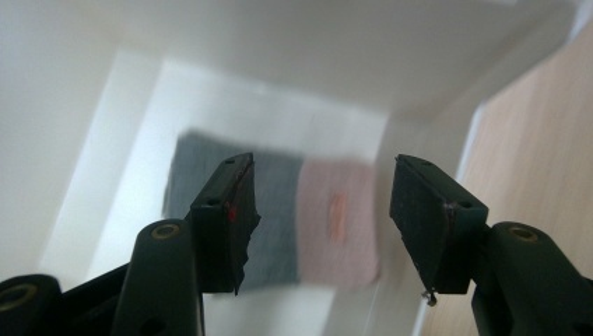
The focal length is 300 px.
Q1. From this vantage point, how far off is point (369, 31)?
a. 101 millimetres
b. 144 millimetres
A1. b

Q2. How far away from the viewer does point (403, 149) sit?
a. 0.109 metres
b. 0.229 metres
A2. b

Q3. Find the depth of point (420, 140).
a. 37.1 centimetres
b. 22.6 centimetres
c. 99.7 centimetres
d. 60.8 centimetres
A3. b

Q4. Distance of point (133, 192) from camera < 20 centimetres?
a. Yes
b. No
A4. b

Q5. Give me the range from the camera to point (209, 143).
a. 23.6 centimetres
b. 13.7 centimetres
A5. a

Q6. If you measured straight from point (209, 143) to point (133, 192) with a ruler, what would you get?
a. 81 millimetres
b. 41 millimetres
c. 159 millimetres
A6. a

